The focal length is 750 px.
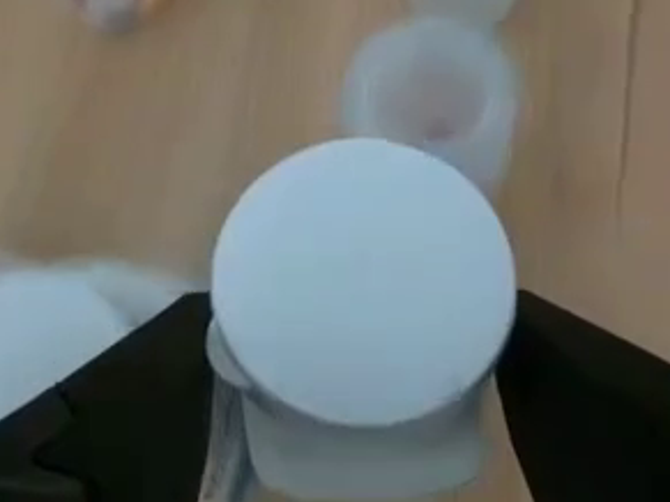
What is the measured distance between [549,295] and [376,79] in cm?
21.5

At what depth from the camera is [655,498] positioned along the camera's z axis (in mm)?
71

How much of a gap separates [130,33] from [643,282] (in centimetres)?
23.2

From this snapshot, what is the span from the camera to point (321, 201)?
104mm

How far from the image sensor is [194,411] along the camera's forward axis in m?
0.09

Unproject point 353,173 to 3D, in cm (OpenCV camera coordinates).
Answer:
(0.2, -1.1, 10.5)

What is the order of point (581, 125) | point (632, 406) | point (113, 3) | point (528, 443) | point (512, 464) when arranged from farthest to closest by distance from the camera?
1. point (581, 125)
2. point (512, 464)
3. point (113, 3)
4. point (528, 443)
5. point (632, 406)

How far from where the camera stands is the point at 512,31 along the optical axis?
0.35 metres

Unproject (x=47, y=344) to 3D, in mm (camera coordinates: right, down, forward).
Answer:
(-43, 14, 109)

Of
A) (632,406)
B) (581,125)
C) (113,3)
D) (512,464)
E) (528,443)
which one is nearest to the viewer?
(632,406)

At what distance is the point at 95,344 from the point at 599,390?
0.07 meters

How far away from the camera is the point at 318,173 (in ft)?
0.34

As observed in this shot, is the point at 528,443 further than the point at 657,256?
No

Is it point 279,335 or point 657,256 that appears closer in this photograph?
point 279,335

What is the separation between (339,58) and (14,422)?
0.16 m

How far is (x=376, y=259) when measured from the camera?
0.10 meters

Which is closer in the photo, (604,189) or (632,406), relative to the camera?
(632,406)

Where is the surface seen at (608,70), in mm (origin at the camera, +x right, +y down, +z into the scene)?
(124, -83, 344)

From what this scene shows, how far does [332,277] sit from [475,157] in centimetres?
4.8

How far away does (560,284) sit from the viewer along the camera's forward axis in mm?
328

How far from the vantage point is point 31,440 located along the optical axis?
0.208 ft

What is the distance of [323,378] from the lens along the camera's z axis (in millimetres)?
98
